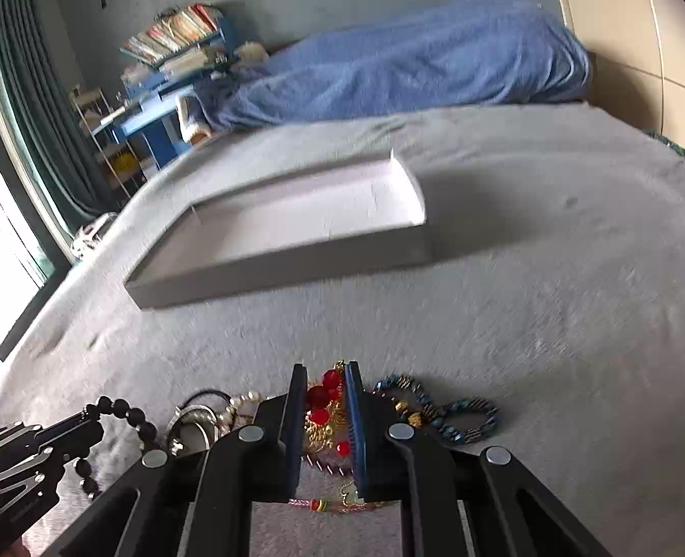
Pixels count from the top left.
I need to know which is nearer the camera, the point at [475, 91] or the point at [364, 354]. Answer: the point at [364, 354]
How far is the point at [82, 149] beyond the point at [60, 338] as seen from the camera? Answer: 1.114 metres
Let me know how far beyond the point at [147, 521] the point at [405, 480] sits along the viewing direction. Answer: 0.022 metres
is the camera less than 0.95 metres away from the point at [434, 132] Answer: yep
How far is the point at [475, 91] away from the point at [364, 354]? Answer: 0.857 metres
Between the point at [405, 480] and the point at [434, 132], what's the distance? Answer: 0.590 metres
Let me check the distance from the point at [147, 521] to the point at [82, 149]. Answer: 2.350 metres
